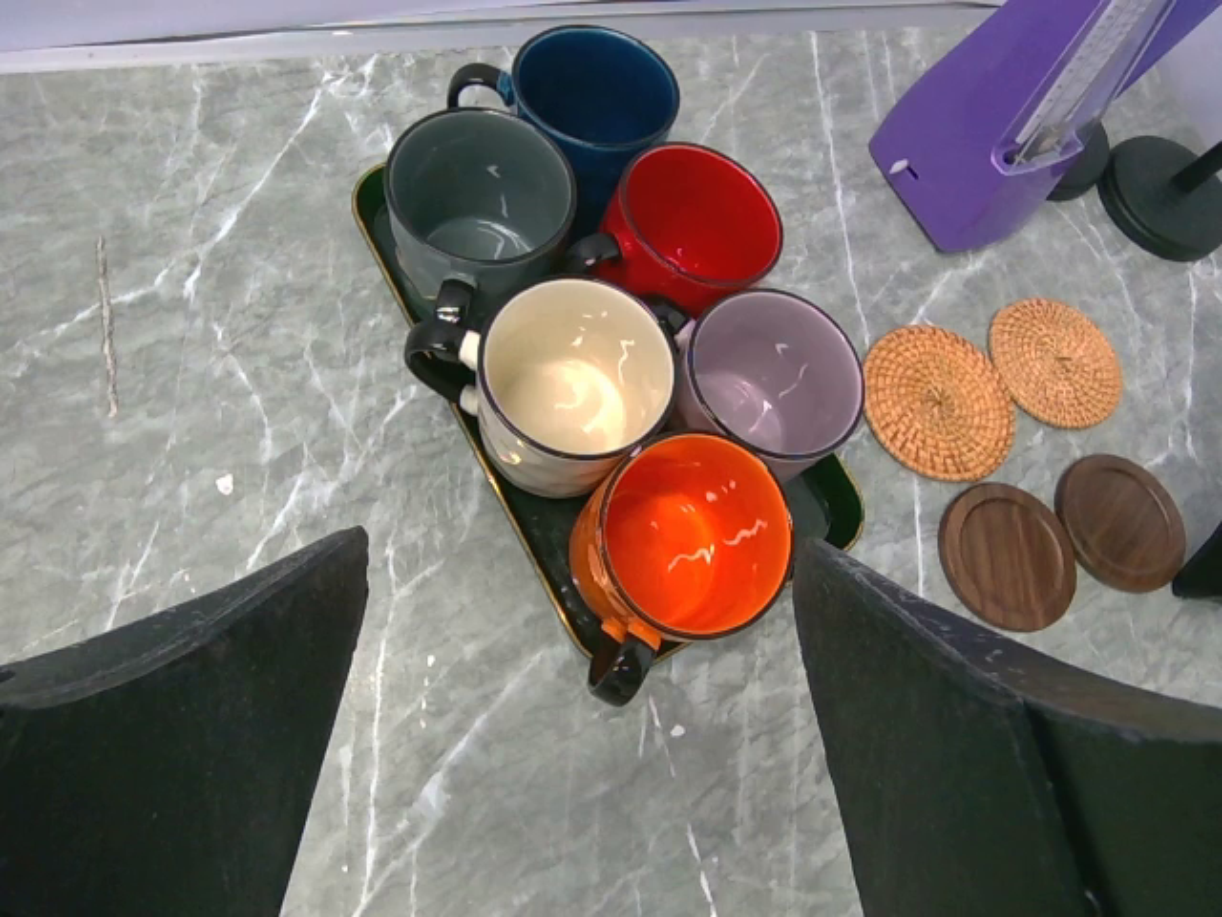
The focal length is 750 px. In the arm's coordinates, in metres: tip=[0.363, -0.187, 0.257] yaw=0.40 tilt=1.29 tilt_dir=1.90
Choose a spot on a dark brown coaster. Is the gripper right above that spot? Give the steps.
Dark brown coaster: pixel (1003, 545)
Going straight down, the gripper lands at: (489, 684)
Offset right in the image: about 0.296 m
Offset up in the image: about 0.087 m
Image right, in the arm's axes = (cos(yaw), sin(yaw)) = (cos(0.40), sin(0.40)) = (0.921, 0.389)
Image up, in the arm's axes = (-sin(yaw), cos(yaw)) = (-0.389, 0.921)
Move = offset right * image right + offset up * image up = 0.296 * (0.921, 0.389) + 0.087 * (-0.389, 0.921) = (0.239, 0.195) m
Target = tip + move = (0.363, -0.187) + (0.239, 0.195) = (0.602, 0.008) m
Distance to move = sqrt(0.239^2 + 0.195^2) = 0.308 m
Lined up (within 0.02 m)? 0.308 >= 0.02, so no
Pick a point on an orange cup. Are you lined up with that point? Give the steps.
Orange cup: pixel (680, 545)
Going straight down, the gripper lands at: (489, 684)
Offset right in the image: about 0.093 m
Offset up in the image: about 0.071 m
Image right, in the arm's axes = (cos(yaw), sin(yaw)) = (cos(0.40), sin(0.40)) = (0.921, 0.389)
Image up, in the arm's axes = (-sin(yaw), cos(yaw)) = (-0.389, 0.921)
Move = offset right * image right + offset up * image up = 0.093 * (0.921, 0.389) + 0.071 * (-0.389, 0.921) = (0.058, 0.102) m
Target = tip + move = (0.363, -0.187) + (0.058, 0.102) = (0.421, -0.085) m
Distance to move = sqrt(0.058^2 + 0.102^2) = 0.117 m
Lined up (within 0.02 m)? 0.117 >= 0.02, so no
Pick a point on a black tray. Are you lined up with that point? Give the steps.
Black tray: pixel (825, 497)
Going straight down, the gripper lands at: (489, 684)
Offset right in the image: about 0.184 m
Offset up in the image: about 0.108 m
Image right, in the arm's axes = (cos(yaw), sin(yaw)) = (cos(0.40), sin(0.40)) = (0.921, 0.389)
Image up, in the arm's axes = (-sin(yaw), cos(yaw)) = (-0.389, 0.921)
Move = offset right * image right + offset up * image up = 0.184 * (0.921, 0.389) + 0.108 * (-0.389, 0.921) = (0.127, 0.171) m
Target = tip + move = (0.363, -0.187) + (0.127, 0.171) = (0.490, -0.016) m
Distance to move = sqrt(0.127^2 + 0.171^2) = 0.213 m
Lined up (within 0.02 m)? 0.213 >= 0.02, so no
